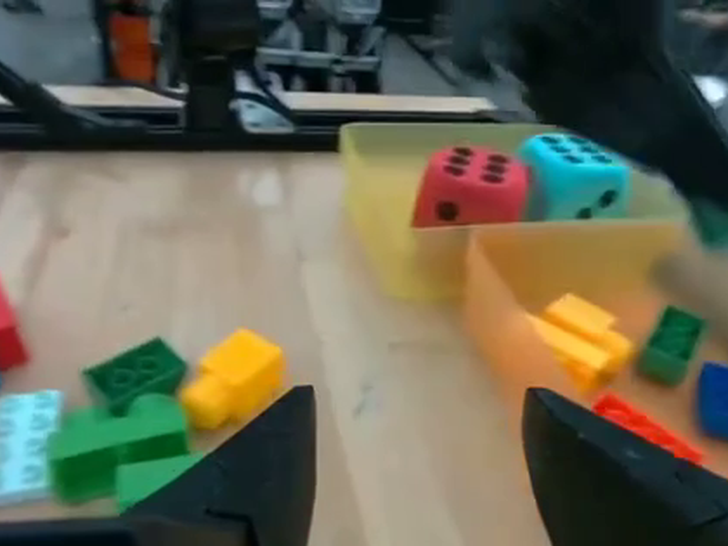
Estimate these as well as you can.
[request] To set a block down between the yellow brick at pixel (571, 312) and the small green brick at pixel (144, 371) in the image, which side of the small green brick at pixel (144, 371) should it go on, left or right?
[A] right
[B] left
[reply] [A]
[request] If the image were mirrored left-to-right, which side would the yellow brick at pixel (571, 312) be on relative to the small green brick at pixel (144, 371), right or left?
[A] right
[B] left
[reply] [B]
